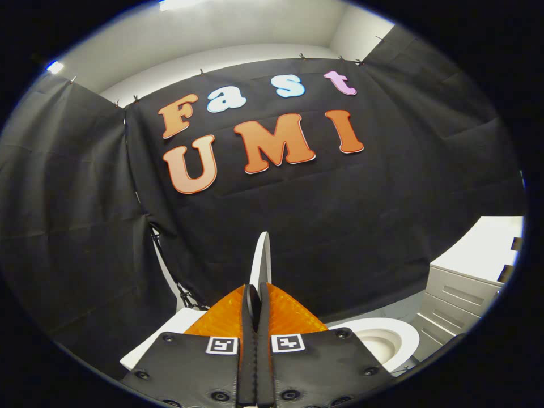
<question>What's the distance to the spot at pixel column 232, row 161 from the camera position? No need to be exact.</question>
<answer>38 inches.</answer>
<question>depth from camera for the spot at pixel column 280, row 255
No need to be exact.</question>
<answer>38 inches.</answer>
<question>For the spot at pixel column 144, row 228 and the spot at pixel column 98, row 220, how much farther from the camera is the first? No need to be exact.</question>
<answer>13 inches.</answer>
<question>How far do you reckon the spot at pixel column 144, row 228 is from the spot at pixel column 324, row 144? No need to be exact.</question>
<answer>48 inches.</answer>
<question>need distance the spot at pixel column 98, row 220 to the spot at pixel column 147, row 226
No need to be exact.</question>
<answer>15 inches.</answer>
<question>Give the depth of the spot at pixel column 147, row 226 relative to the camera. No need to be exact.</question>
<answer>39 inches.</answer>
